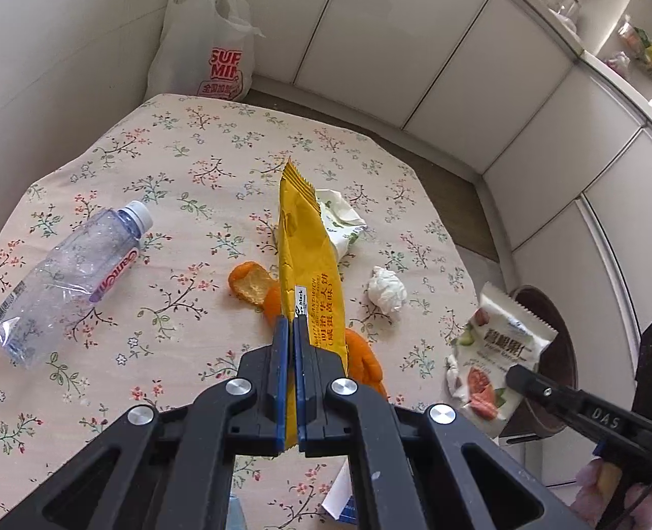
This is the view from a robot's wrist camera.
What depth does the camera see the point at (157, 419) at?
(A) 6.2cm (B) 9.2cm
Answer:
(A) 6.2cm
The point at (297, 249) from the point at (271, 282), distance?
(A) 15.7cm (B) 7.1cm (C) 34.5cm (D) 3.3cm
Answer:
(A) 15.7cm
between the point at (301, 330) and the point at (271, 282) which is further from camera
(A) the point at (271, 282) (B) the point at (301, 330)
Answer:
(A) the point at (271, 282)
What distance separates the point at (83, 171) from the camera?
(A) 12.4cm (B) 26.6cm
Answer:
(B) 26.6cm
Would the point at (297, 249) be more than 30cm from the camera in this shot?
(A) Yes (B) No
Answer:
(B) No
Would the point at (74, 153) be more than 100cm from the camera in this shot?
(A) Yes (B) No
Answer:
(B) No
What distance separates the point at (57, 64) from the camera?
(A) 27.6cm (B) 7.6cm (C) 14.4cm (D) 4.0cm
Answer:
(A) 27.6cm
